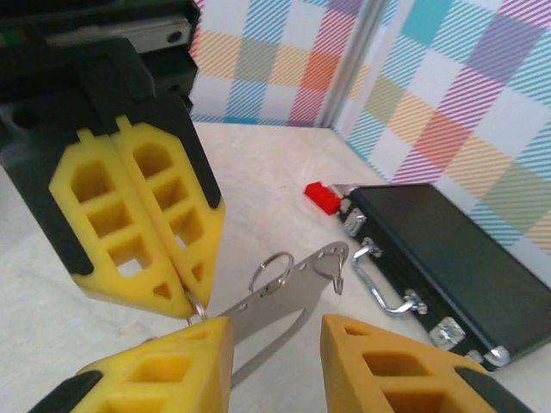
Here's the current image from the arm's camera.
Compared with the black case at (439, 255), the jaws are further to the left in the image.
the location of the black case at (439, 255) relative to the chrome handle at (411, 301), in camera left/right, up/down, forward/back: 0.05 metres to the right, 0.05 metres up and 0.03 metres forward
